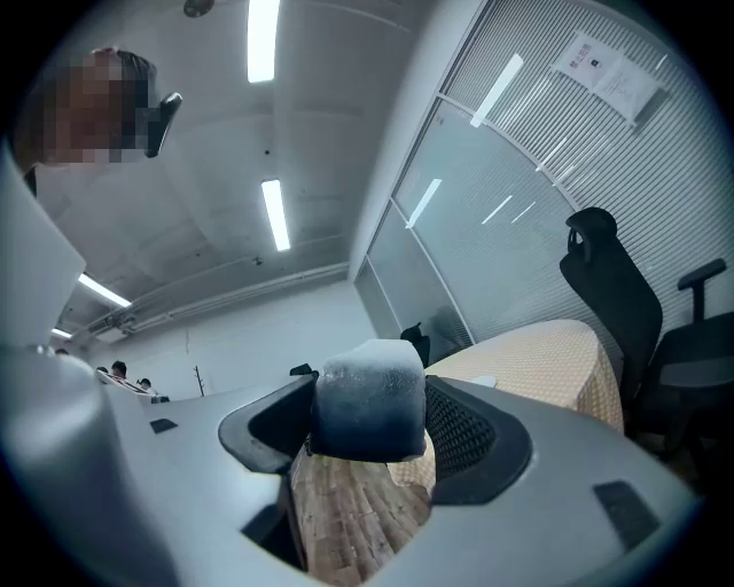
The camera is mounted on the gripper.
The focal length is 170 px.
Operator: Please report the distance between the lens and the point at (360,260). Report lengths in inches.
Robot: 116.9
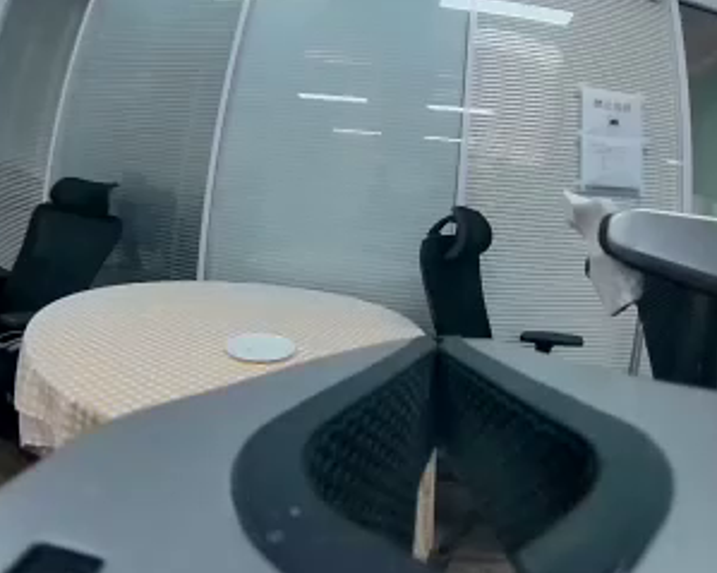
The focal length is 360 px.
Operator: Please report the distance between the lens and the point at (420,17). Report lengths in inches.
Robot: 50.4
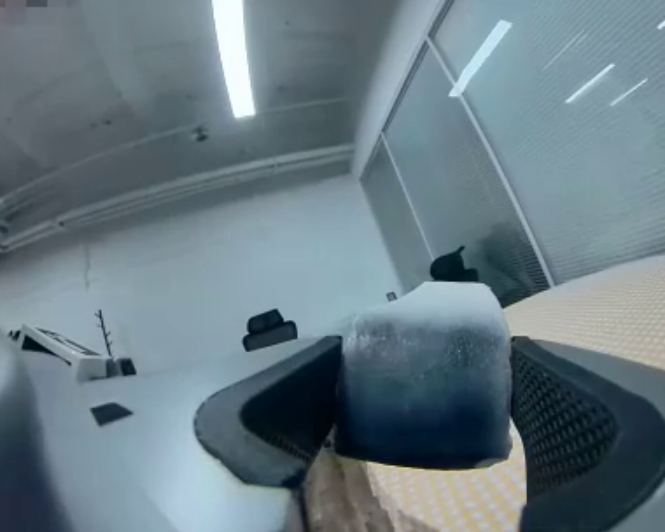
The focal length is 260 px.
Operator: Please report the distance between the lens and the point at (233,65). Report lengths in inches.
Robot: 66.8
